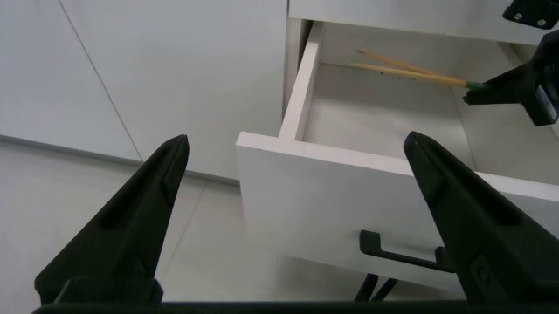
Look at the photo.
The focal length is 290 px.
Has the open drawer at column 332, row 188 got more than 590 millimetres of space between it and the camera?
no
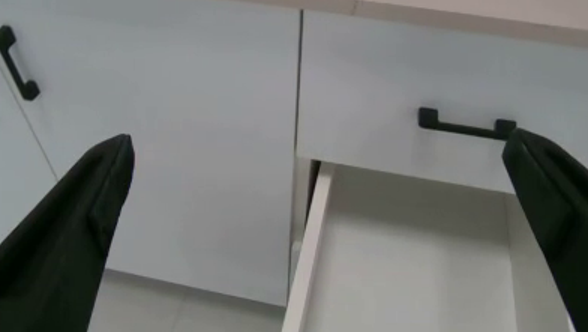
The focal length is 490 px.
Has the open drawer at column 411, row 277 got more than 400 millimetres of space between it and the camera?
yes
